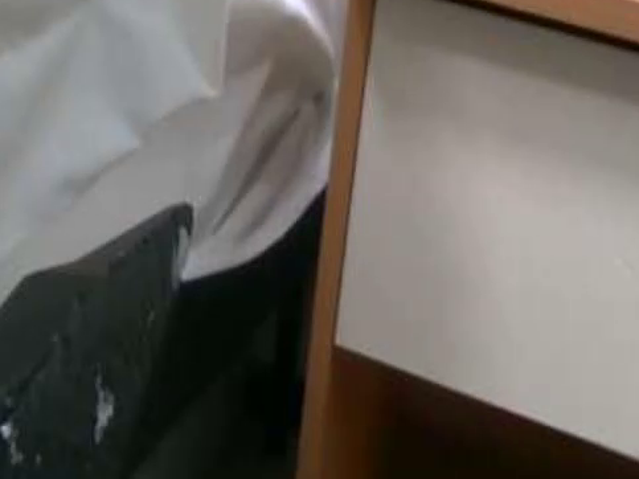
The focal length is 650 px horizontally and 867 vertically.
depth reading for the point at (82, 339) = 9 cm.
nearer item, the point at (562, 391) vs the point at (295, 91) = The point at (562, 391).
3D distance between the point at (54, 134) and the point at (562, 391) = 25 cm.
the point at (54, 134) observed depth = 15 cm.
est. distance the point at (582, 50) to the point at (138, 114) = 19 cm.
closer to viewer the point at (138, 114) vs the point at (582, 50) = The point at (138, 114).
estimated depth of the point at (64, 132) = 15 cm.
